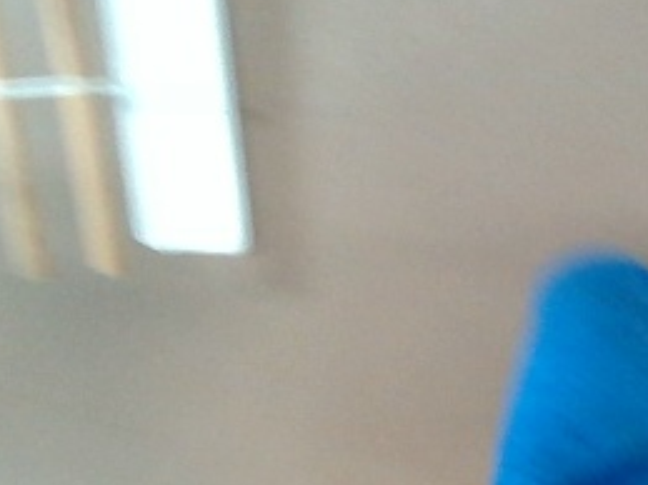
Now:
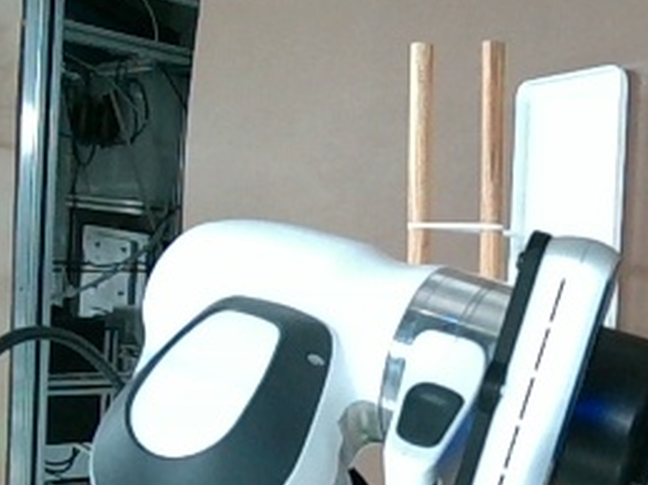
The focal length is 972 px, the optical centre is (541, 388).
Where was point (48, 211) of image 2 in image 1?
out of view
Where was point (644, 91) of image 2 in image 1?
out of view
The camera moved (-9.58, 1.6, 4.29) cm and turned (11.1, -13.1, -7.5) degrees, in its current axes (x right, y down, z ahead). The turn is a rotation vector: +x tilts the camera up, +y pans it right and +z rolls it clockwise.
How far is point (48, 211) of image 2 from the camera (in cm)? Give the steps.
Match in image 1: out of view, so can't triangulate
Depth ≈ 167.6 cm
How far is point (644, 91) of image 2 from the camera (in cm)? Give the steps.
Match in image 1: out of view, so can't triangulate
Depth ≈ 69.5 cm
